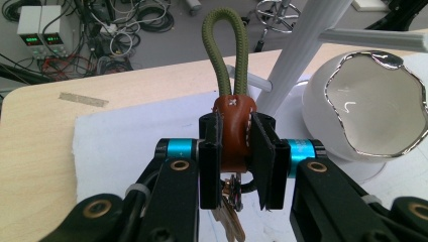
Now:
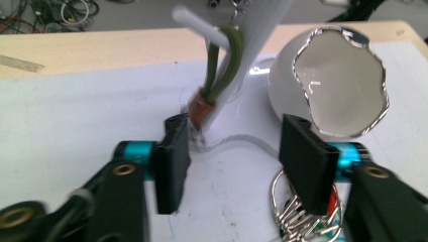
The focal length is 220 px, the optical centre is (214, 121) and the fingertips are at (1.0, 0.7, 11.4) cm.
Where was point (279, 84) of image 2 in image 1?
[312, 106]
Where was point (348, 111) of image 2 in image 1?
[387, 130]
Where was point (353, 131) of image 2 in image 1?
[394, 151]
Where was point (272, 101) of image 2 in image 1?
[305, 121]
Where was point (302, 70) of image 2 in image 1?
[335, 92]
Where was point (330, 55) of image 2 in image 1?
[363, 76]
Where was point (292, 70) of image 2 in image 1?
[324, 94]
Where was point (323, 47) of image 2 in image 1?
[355, 70]
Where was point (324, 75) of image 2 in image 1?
[359, 95]
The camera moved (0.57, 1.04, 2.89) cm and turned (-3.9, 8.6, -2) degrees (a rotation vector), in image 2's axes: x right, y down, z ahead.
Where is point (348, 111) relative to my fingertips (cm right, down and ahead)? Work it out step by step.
In image 1: (387, 130)
Lens distortion: small
With the camera's turn undone = (387, 130) rotated by (3.9, -8.6, 2) degrees = (339, 120)
Shift in x = 339 − 348 = -9 px, too small to triangulate
Estimated depth ≈ 28.2 cm
Right of the camera ≈ 17.4 cm
Down from the camera ≈ -1.2 cm
From the fingertips = (right, down, depth) − fingertips = (17.4, -1.2, 28.2) − (1.0, 0.7, 11.4) = (16.4, -1.9, 16.8) cm
Between the fingers? no
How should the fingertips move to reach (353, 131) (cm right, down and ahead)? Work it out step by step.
In image 1: (394, 151)
Lens distortion: small
With the camera's turn undone = (394, 151) rotated by (3.9, -8.6, 2) degrees = (343, 139)
Shift in x = 343 − 353 = -10 px
Pixels from centre = 343 − 214 = 129 px
Depth = (focal length × move right − pixels from centre × move ahead) / shift = (220 × 0.57 − 129 × 2.89) / (-10) = (125.4 − 372.81) / (-10) = -247.41 / (-10) = 24.7 cm
Right of the camera ≈ 15.8 cm
Down from the camera ≈ 1.2 cm
From the fingertips = (right, down, depth) − fingertips = (15.8, 1.2, 24.7) − (1.0, 0.7, 11.4) = (14.8, 0.5, 13.3) cm
Between the fingers? no
